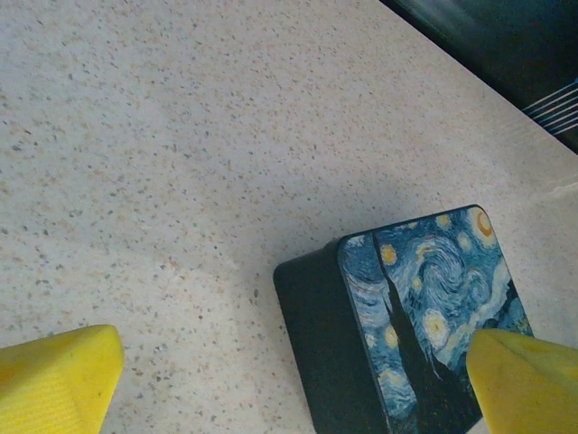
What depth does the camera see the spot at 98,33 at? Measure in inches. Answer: 9.3 inches.
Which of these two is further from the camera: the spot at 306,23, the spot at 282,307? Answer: The spot at 306,23.
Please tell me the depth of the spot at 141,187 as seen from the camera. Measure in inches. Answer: 8.7 inches.
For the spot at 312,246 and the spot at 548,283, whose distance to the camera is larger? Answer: The spot at 548,283.
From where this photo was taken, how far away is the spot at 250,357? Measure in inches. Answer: 8.9 inches.
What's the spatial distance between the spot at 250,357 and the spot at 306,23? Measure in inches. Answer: 12.7 inches.
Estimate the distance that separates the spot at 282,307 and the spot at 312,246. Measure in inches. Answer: 2.2 inches.
